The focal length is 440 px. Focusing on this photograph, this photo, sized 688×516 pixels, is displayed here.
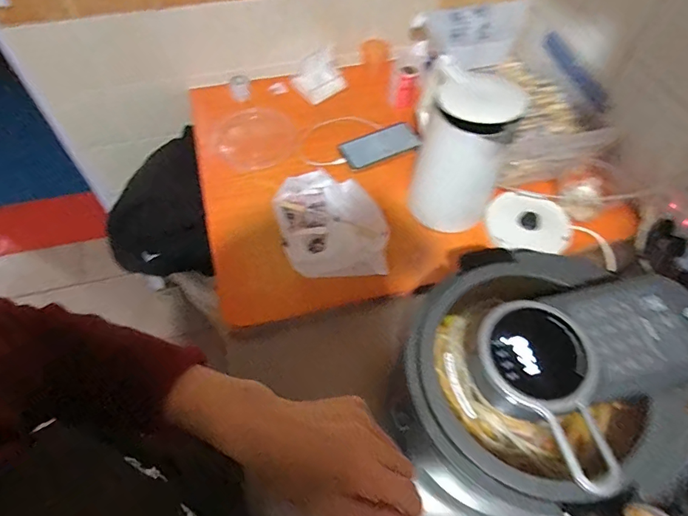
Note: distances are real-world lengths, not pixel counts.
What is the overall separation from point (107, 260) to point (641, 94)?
1.677 metres

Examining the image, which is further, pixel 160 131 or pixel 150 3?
pixel 160 131

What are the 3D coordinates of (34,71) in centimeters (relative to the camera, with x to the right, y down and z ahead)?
(-63.2, -38.2, 89.9)

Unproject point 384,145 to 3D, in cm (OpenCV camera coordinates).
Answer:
(8.4, -23.4, 91.6)

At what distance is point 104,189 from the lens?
1163mm

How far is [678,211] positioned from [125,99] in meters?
1.120

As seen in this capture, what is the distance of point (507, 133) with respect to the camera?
636 mm

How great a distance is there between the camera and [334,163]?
897 mm

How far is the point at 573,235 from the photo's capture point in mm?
822

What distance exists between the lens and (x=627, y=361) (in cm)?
46.8

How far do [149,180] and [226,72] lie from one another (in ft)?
1.041

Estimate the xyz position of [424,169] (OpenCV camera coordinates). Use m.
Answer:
(0.144, -0.159, 0.794)

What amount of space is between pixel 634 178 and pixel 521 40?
0.468 metres

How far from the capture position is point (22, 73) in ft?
2.956

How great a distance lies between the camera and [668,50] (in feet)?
2.513

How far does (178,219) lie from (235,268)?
38.2 cm

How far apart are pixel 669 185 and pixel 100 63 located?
43.78 inches

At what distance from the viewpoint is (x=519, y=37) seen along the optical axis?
1069mm

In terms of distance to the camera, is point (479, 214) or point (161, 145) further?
point (161, 145)

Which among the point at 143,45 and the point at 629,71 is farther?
the point at 143,45

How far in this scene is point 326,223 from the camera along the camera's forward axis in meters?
0.783

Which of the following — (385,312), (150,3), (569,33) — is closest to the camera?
(385,312)

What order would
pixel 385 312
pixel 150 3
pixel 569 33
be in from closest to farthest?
pixel 385 312
pixel 150 3
pixel 569 33
